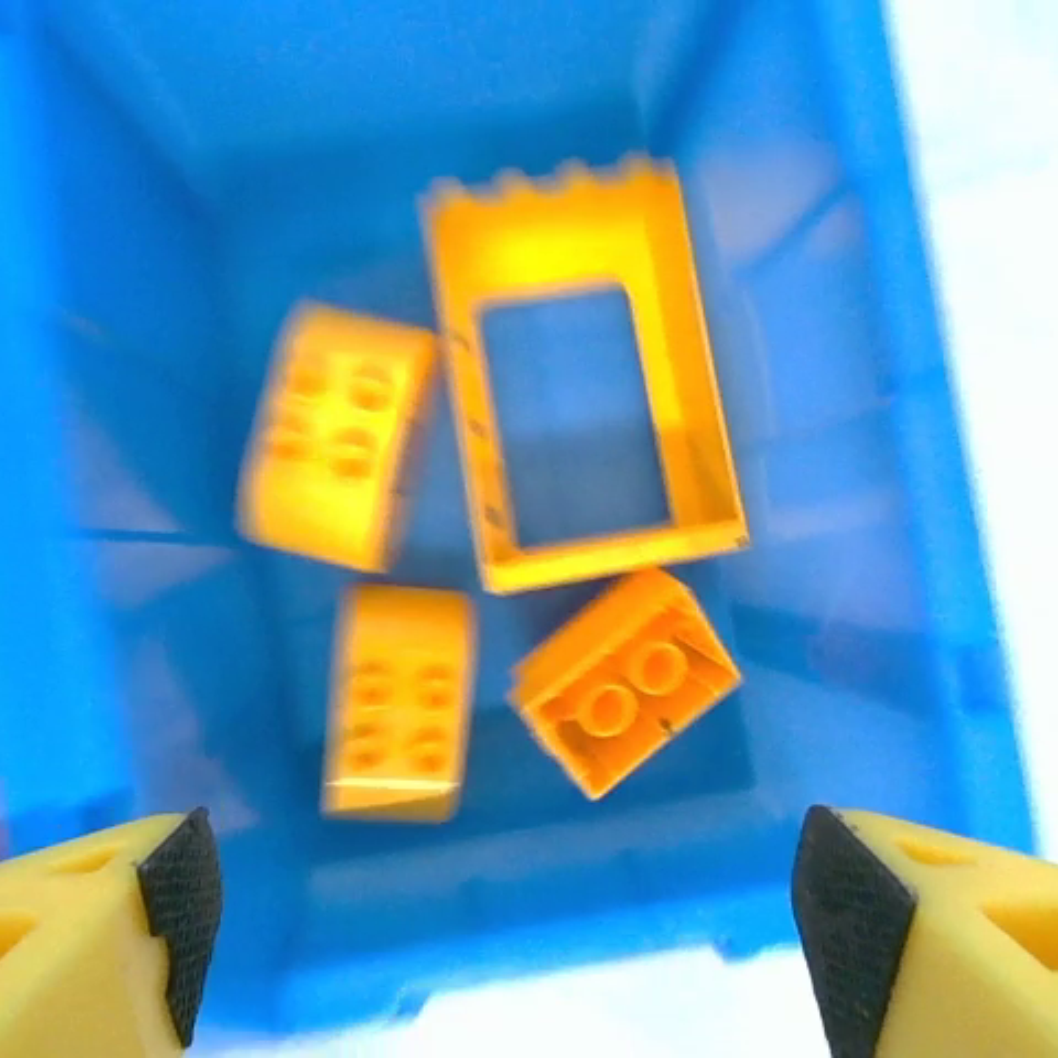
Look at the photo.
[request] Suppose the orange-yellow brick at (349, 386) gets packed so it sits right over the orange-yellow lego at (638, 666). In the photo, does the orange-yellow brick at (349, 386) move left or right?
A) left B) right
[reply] B
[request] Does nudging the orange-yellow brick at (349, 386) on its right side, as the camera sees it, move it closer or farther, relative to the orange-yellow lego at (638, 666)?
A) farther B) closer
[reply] A
